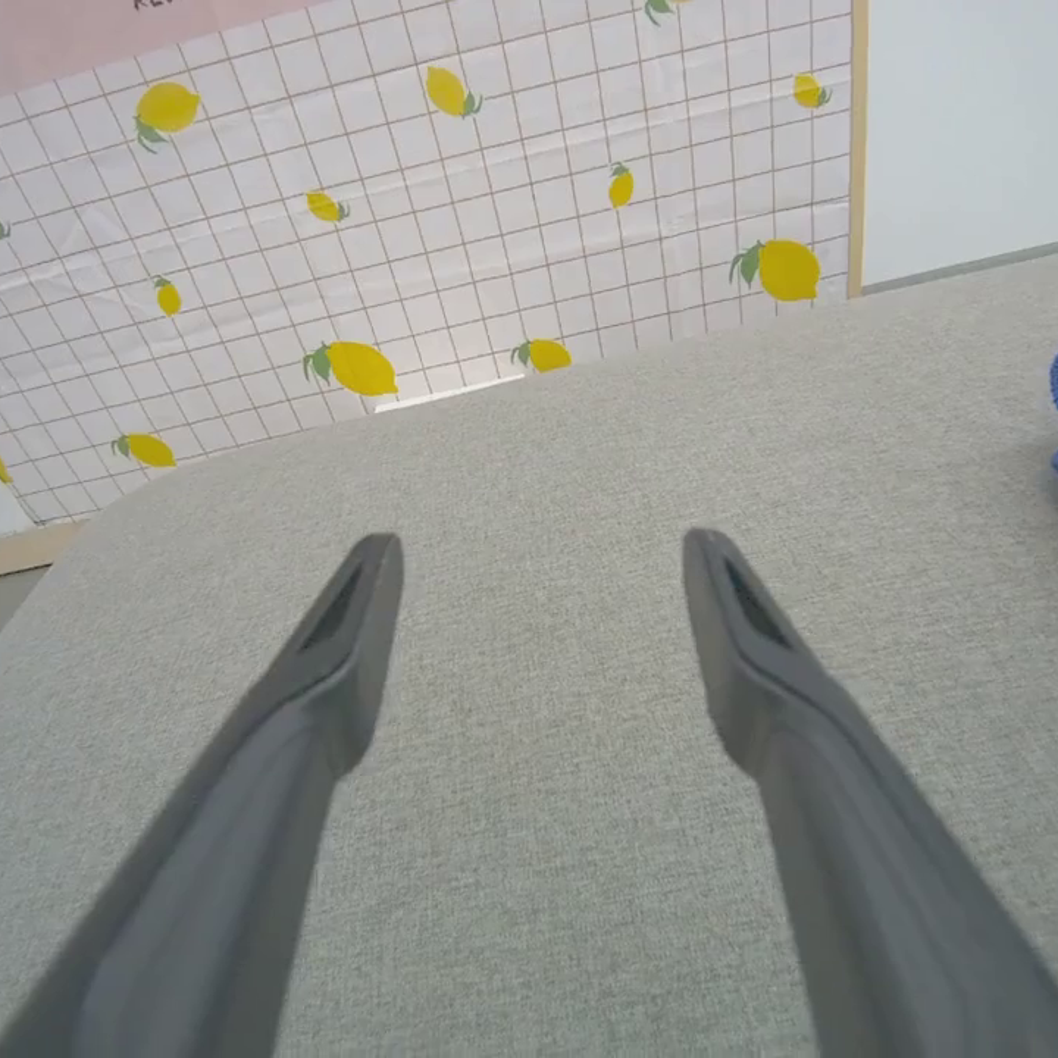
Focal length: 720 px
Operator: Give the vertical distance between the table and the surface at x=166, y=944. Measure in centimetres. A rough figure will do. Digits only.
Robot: 16
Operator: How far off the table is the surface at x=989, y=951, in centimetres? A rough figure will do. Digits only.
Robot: 14
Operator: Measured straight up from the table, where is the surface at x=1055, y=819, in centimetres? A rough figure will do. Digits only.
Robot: 0
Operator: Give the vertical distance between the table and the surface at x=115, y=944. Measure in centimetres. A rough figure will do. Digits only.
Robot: 16
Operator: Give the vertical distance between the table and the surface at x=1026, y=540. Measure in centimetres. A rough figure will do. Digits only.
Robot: 0
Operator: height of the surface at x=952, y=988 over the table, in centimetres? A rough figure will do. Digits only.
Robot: 14
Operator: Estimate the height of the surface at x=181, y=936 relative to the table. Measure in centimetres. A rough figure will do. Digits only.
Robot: 15
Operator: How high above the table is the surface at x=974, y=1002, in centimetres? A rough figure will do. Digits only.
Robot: 14
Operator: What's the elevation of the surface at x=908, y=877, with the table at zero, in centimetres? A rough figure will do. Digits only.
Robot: 14
